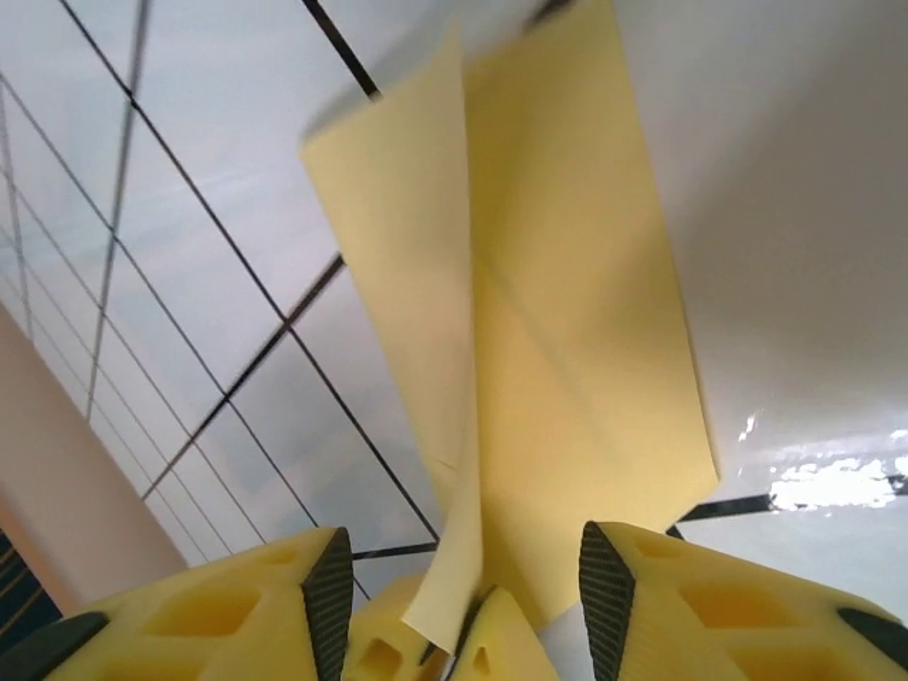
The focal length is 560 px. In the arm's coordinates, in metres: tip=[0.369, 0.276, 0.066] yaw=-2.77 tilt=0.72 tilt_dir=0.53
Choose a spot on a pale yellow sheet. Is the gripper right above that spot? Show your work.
Pale yellow sheet: pixel (588, 414)
Where the gripper would land: (613, 403)
Offset right in the picture ≈ -0.007 m
Offset up in the picture ≈ -0.006 m
Picture right, in the arm's axes = (cos(yaw), sin(yaw)) = (cos(-2.77), sin(-2.77)) = (-0.932, -0.363)
Picture up, in the arm's axes = (-sin(yaw), cos(yaw)) = (0.363, -0.932)
Move = offset right × picture right + offset up × picture up = -0.007 × (-0.932, -0.363) + (-0.006) × (0.363, -0.932) = (0.004, 0.008) m
Target = tip + move = (0.369, 0.276) + (0.004, 0.008) = (0.373, 0.284) m
Length of the move = √(0.004² + 0.008²) = 0.009 m
Lined up (within 0.02 m)? 0.009 < 0.02, so yes
